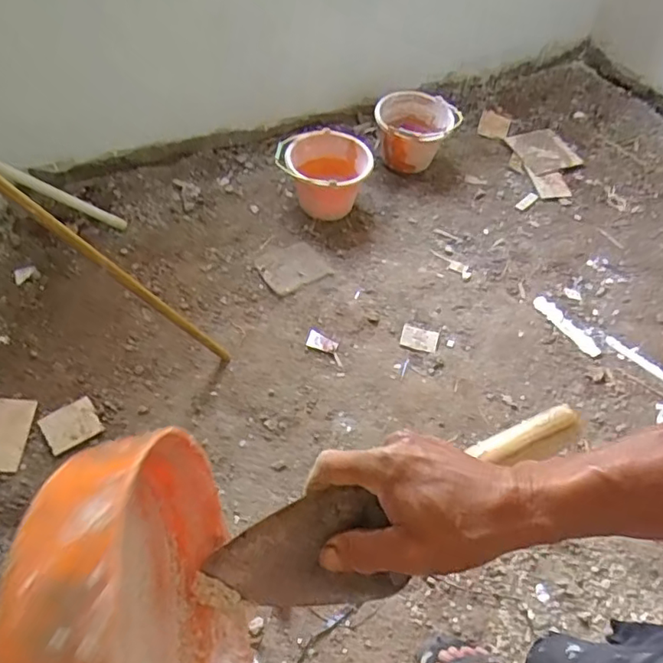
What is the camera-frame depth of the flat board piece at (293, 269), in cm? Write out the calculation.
Edge pixels: (264, 282), (321, 253)
Real size parallel to the image plane ~ 20.3 cm
Size in pixels = sqrt((321 - 264)**2 + (282 - 253)**2) = 64 px
Focal length ~ 560 px
Depth = focal length * real size / size in pixels = 560 * 20.3 / 64 = 177.6 cm
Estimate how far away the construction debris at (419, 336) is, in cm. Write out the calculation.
Edge pixels: (400, 334), (437, 344)
Real size parallel to the image plane ~ 11.4 cm
Size in pixels = sqrt((437 - 400)**2 + (344 - 334)**2) = 38 px
Depth = focal length * real size / size in pixels = 560 * 11.4 / 38 = 168.0 cm
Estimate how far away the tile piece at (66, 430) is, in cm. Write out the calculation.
Edge pixels: (43, 437), (96, 410)
Real size parallel to the image plane ~ 15.3 cm
Size in pixels = sqrt((96 - 43)**2 + (437 - 410)**2) = 59 px
Depth = focal length * real size / size in pixels = 560 * 15.3 / 59 = 145.2 cm
